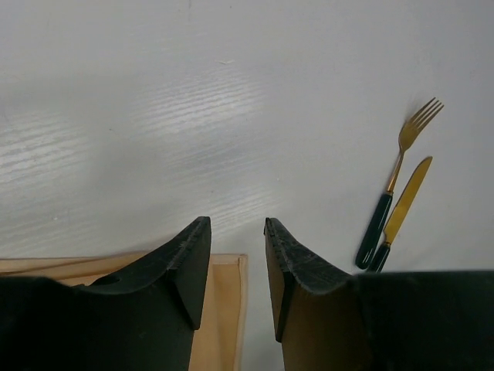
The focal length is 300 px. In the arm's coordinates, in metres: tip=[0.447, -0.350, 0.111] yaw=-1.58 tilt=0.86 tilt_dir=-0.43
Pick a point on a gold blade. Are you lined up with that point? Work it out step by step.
Gold blade: pixel (402, 208)
Where the gripper would land, going straight down: (189, 197)
Offset right in the picture ≈ 0.235 m
Offset up in the picture ≈ -0.029 m
Picture right, in the arm's axes = (cos(yaw), sin(yaw)) = (cos(-1.58), sin(-1.58)) = (-0.009, -1.000)
Picture up, in the arm's axes = (-sin(yaw), cos(yaw)) = (1.000, -0.009)
Move = offset right × picture right + offset up × picture up = 0.235 × (-0.009, -1.000) + (-0.029) × (1.000, -0.009) = (-0.031, -0.235) m
Target = tip + move = (0.447, -0.350) + (-0.031, -0.235) = (0.416, -0.585) m
Length of the move = √((-0.031)² + (-0.235)²) = 0.237 m
Lined up (within 0.02 m)? 0.237 ≥ 0.02, so no
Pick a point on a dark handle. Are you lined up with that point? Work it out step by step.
Dark handle: pixel (374, 229)
Where the gripper would land, going straight down: (189, 197)
Offset right in the picture ≈ 0.194 m
Offset up in the picture ≈ -0.048 m
Picture right, in the arm's axes = (cos(yaw), sin(yaw)) = (cos(-1.58), sin(-1.58)) = (-0.009, -1.000)
Picture up, in the arm's axes = (-sin(yaw), cos(yaw)) = (1.000, -0.009)
Move = offset right × picture right + offset up × picture up = 0.194 × (-0.009, -1.000) + (-0.048) × (1.000, -0.009) = (-0.050, -0.194) m
Target = tip + move = (0.447, -0.350) + (-0.050, -0.194) = (0.397, -0.544) m
Length of the move = √((-0.050)² + (-0.194)²) = 0.200 m
Lined up (within 0.02 m)? 0.200 ≥ 0.02, so no
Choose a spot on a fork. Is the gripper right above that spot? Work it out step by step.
Fork: pixel (415, 124)
Where the gripper would land, going straight down: (189, 197)
Offset right in the picture ≈ 0.244 m
Offset up in the picture ≈ 0.063 m
Picture right, in the arm's axes = (cos(yaw), sin(yaw)) = (cos(-1.58), sin(-1.58)) = (-0.009, -1.000)
Picture up, in the arm's axes = (-sin(yaw), cos(yaw)) = (1.000, -0.009)
Move = offset right × picture right + offset up × picture up = 0.244 × (-0.009, -1.000) + 0.063 × (1.000, -0.009) = (0.061, -0.245) m
Target = tip + move = (0.447, -0.350) + (0.061, -0.245) = (0.508, -0.595) m
Length of the move = √(0.061² + (-0.245)²) = 0.252 m
Lined up (within 0.02 m)? 0.252 ≥ 0.02, so no
